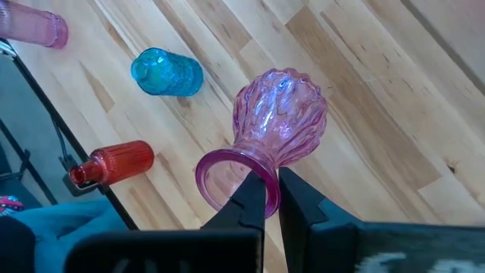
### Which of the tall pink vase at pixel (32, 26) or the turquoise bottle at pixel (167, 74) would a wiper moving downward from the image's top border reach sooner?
the tall pink vase

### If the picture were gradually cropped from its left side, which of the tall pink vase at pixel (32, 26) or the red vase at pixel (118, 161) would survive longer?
the red vase

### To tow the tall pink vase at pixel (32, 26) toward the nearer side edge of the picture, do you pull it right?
no

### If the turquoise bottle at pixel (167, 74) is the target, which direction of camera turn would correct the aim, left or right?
left

